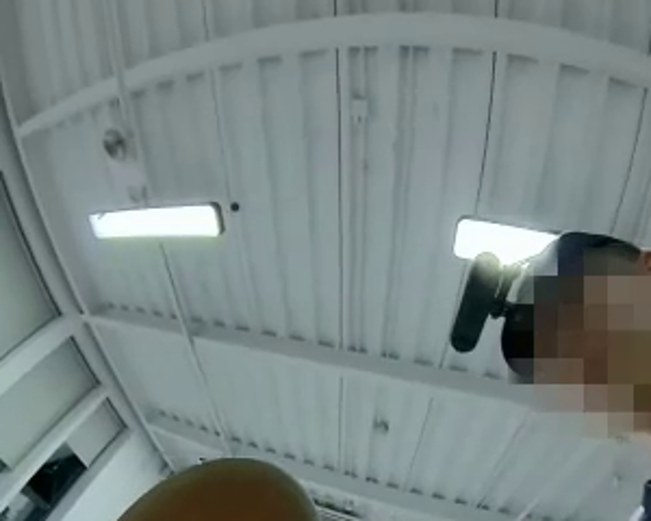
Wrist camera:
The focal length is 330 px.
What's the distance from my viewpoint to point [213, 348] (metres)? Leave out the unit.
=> 2.63
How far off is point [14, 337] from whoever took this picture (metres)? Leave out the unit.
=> 2.46
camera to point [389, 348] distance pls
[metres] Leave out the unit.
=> 2.23
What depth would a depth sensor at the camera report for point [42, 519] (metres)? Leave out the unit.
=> 2.22
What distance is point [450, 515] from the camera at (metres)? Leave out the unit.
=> 2.49
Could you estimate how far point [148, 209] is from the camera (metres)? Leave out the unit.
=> 1.97
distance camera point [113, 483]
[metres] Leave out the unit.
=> 3.13
